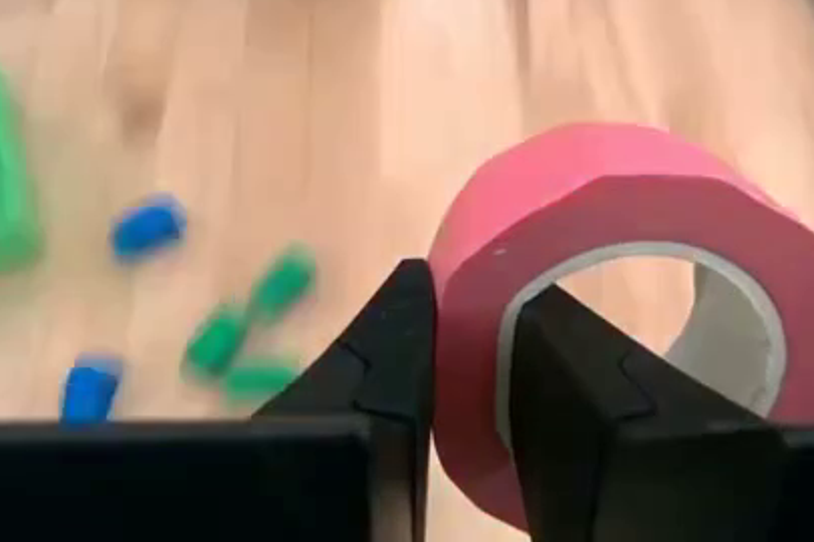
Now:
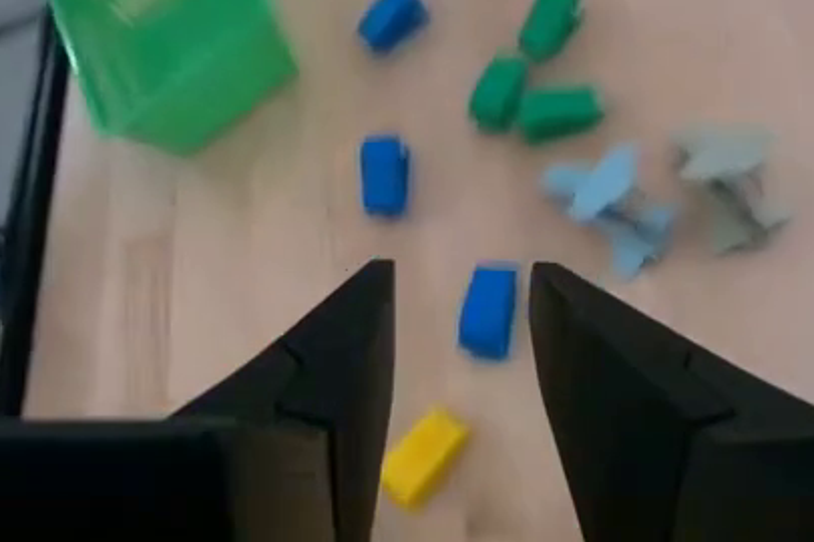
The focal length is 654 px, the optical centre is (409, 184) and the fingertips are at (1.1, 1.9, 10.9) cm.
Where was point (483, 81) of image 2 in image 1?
[204, 331]
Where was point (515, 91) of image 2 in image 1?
[230, 349]
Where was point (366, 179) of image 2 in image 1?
[69, 402]
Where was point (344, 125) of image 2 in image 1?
[68, 324]
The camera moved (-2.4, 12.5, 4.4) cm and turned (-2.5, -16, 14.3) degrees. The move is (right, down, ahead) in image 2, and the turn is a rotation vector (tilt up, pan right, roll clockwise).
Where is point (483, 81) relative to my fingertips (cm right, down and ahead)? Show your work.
Same point in image 1: (204, 331)
Lens distortion: small
With the camera's turn undone = (204, 331) rotated by (2.5, 16, -14.3) degrees = (429, 318)
Disparity in y = 318 − 81 = 237 px
Pixels from centre = 318 − 184 = 134 px
Depth = (focal length × move down − pixels from centre × move ahead) ÷ disparity = (654 × 12.5 − 134 × 4.4) ÷ 237 = (8175 − 589.6) ÷ 237 = 7585.4 ÷ 237 = 32.0 cm
Right of the camera = (x − centre x) × depth ÷ focal length = (483 − 409) × 32.0 ÷ 654 = 3.6 cm
Down from the camera = (y − centre y) × depth ÷ focal length = (81 − 184) × 32.0 ÷ 654 = -5.0 cm
Offset = (right, down, depth) − fingertips = (3.6, -5.0, 32.0) − (1.1, 1.9, 10.9) = (2.5, -6.9, 21.1) cm
Would the fingertips close on that exact spot? no
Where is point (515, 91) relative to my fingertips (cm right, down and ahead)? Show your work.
Same point in image 1: (230, 349)
Lens distortion: small
With the camera's turn undone = (230, 349) rotated by (2.5, 16, -14.3) degrees = (457, 330)
Disparity in y = 330 − 91 = 239 px
Pixels from centre = 330 − 184 = 146 px
Depth = (focal length × move down − pixels from centre × move ahead) ÷ disparity = (654 × 12.5 − 146 × 4.4) ÷ 239 = (8175 − 642.4) ÷ 239 = 7532.6 ÷ 239 = 31.5 cm
Right of the camera = (x − centre x) × depth ÷ focal length = (515 − 409) × 31.5 ÷ 654 = 5.1 cm
Down from the camera = (y − centre y) × depth ÷ focal length = (91 − 184) × 31.5 ÷ 654 = -4.5 cm
Offset = (right, down, depth) − fingertips = (5.1, -4.5, 31.5) − (1.1, 1.9, 10.9) = (4.0, -6.4, 20.6) cm
Would the fingertips close on that exact spot? no
